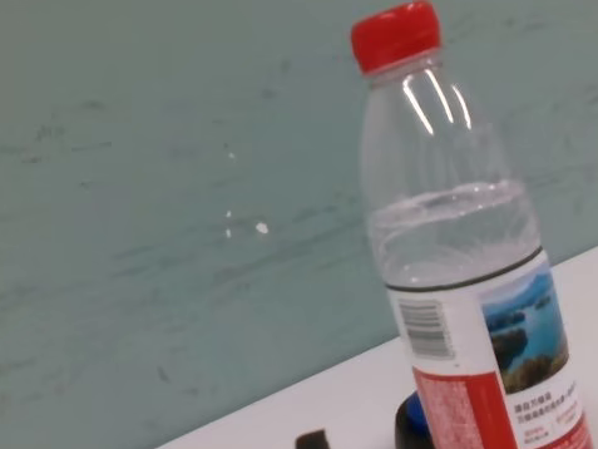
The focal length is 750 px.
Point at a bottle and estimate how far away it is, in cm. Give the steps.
Position in the image: (463, 251)
Opposite edges: (376, 265), (538, 225)
Apparent span = sqrt((538 - 376)^2 + (265 - 225)^2) = 167 px
True span ≈ 6.4 cm
Distance from the camera = focal length * true span / apparent span = 750 * 6.4 / 167 = 28.7 cm
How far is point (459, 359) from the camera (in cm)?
28.7
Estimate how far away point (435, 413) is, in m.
0.307
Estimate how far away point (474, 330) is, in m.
0.282
